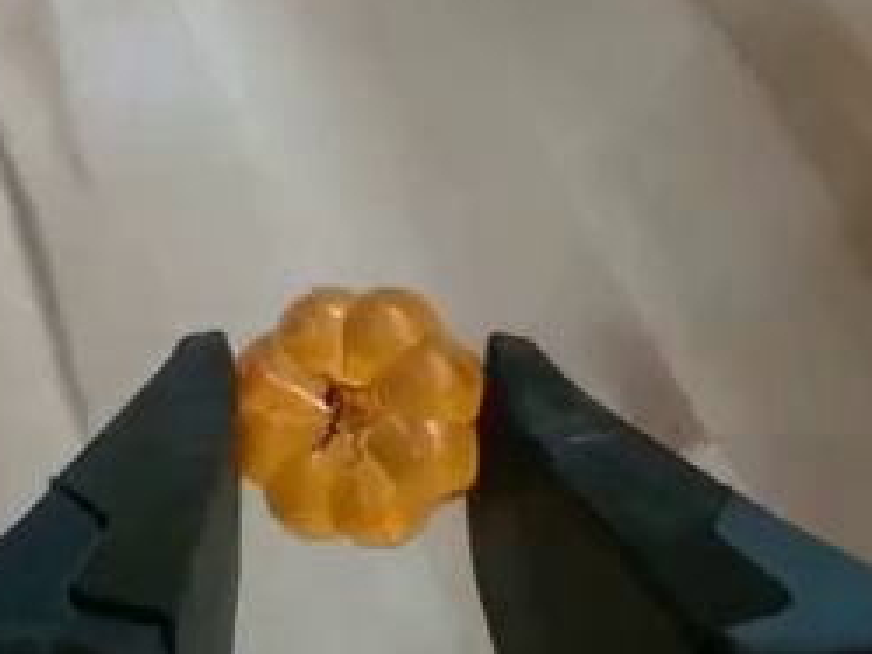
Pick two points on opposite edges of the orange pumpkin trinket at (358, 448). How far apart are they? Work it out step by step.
True size: about 2.1 cm
Edge pixels: (358, 295), (358, 540)
Apparent size = 540 - 295 = 245 px
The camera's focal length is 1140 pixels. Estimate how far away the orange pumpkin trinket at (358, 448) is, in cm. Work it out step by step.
Distance from the camera = focal length * true size / apparent size = 1140 * 2.1 / 245 = 9.8 cm
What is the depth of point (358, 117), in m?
0.195
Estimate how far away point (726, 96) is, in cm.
17.8
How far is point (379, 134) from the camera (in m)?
0.192
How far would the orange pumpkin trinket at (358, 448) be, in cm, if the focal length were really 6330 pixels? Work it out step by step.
Distance from the camera = focal length * true size / apparent size = 6330 * 2.1 / 245 = 54.3 cm
